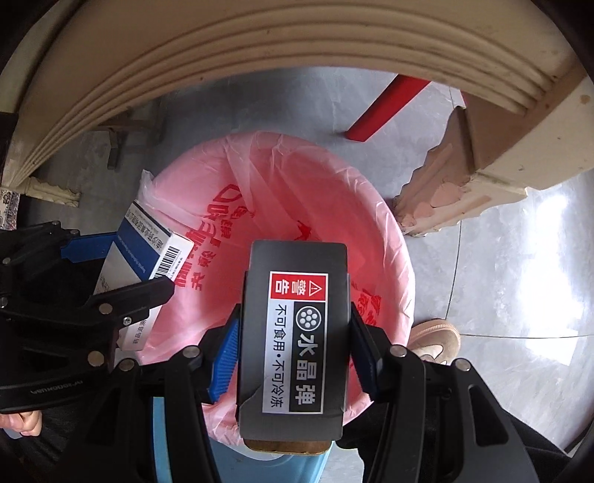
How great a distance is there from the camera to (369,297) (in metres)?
0.185

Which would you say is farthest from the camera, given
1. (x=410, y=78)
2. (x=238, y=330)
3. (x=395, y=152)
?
(x=395, y=152)

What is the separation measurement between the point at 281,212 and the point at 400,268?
0.585 feet

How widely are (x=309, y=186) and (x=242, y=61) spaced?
121 millimetres

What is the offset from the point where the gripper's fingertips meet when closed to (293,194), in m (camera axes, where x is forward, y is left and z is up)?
(0.085, 0.002, 0.090)

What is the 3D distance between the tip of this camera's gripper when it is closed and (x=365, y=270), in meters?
0.083

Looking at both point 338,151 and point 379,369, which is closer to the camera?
point 379,369

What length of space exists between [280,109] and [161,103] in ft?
1.452

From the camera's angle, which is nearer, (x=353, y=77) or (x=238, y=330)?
(x=238, y=330)

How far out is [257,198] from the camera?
0.234m

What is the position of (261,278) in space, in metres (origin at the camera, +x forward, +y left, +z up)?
(0.104, 0.015, -0.013)

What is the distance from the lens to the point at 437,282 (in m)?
0.356

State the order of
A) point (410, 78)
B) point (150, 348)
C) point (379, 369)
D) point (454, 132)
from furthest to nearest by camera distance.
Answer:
point (410, 78), point (150, 348), point (454, 132), point (379, 369)

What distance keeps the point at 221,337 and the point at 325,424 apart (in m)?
0.061

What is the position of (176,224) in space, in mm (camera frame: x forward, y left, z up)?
(216, 124, 28)

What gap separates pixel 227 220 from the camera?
0.894 ft

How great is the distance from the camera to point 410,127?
384 millimetres

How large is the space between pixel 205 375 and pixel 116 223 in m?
0.701

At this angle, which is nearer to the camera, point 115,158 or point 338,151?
point 338,151

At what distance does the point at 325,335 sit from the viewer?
94 millimetres

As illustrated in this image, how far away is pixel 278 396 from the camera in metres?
0.085

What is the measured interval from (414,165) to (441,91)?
0.264 metres

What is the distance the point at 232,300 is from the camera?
0.346 meters

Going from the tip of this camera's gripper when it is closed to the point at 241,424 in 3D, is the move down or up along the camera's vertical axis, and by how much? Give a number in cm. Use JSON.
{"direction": "down", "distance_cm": 4.1}

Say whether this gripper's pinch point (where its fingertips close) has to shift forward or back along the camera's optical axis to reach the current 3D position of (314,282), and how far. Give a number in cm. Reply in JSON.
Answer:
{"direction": "back", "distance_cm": 2.7}

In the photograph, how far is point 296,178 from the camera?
178 mm

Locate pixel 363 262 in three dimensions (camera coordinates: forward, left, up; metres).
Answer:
(0.191, -0.060, -0.010)
